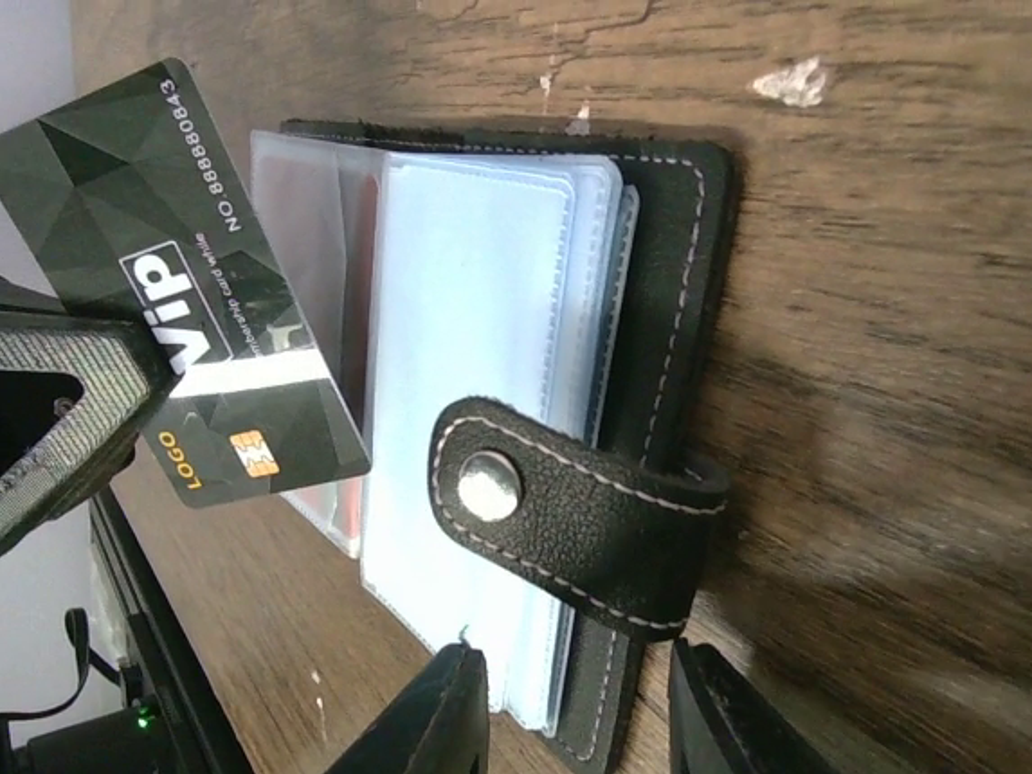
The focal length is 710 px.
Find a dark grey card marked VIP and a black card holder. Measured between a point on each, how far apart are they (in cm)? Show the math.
Dark grey card marked VIP: at (119, 188), depth ≈ 13.3 cm
Black card holder: at (683, 179), depth ≈ 9.3 cm
Gap in the image plane ≈ 10.2 cm
Depth gap = 13.3 − 9.3 = 4.0 cm
Total distance = √(gap in the image plane² + depth gap²) = √(10.2² + 4.0²) = 11.0 cm
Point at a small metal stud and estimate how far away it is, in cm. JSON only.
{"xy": [490, 481], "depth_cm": 9.2}
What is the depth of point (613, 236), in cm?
9.7
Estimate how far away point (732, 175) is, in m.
0.090
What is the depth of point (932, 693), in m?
0.080
